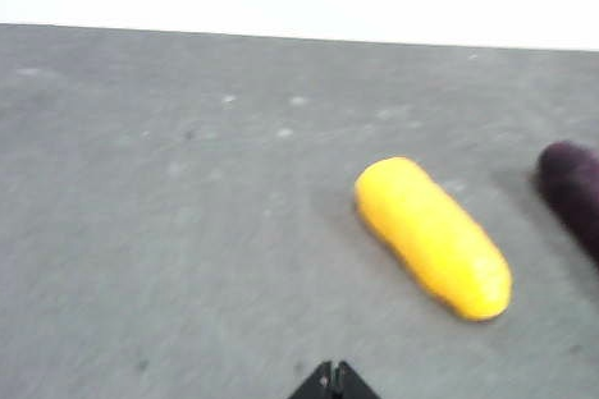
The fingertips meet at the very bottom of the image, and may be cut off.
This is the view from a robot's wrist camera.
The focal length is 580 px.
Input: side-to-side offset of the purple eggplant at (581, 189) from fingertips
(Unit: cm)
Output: right 16.4 cm
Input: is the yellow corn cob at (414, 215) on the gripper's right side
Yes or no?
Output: yes
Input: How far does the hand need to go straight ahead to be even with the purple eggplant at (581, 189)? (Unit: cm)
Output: 26.4 cm
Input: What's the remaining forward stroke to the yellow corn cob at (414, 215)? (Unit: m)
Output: 0.210 m
